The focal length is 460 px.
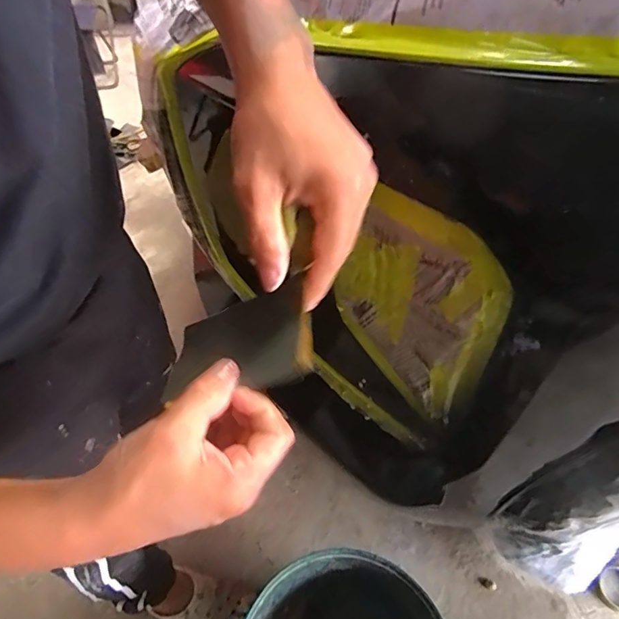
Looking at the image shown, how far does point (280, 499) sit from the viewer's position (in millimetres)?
1065

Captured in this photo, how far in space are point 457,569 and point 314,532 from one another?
31.5cm

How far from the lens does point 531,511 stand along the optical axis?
510 mm

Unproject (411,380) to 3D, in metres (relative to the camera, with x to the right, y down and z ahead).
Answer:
(0.099, 0.068, 0.442)

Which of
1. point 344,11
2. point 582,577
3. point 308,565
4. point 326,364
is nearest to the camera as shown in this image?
point 344,11

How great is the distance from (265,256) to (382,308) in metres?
0.18

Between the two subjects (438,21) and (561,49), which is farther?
(438,21)

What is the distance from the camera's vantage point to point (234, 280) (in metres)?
0.60

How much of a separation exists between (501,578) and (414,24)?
1.03 metres

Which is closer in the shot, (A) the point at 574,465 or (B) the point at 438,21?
(B) the point at 438,21

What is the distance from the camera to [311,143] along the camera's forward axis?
0.26 metres

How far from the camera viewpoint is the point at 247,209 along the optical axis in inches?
10.54

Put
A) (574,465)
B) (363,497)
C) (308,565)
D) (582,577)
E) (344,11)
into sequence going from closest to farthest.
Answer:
1. (344,11)
2. (574,465)
3. (308,565)
4. (582,577)
5. (363,497)

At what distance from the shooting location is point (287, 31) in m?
0.27

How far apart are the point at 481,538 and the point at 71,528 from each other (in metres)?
0.99

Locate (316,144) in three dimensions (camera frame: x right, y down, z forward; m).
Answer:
(0.004, -0.089, 0.256)

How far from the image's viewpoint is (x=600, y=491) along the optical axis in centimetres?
43.0

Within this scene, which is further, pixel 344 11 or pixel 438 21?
pixel 344 11

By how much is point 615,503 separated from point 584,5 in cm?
42.1

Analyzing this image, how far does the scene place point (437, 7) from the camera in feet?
1.09

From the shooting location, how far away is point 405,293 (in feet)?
1.28

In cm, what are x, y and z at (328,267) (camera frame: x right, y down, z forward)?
(1.2, -2.5, 28.5)
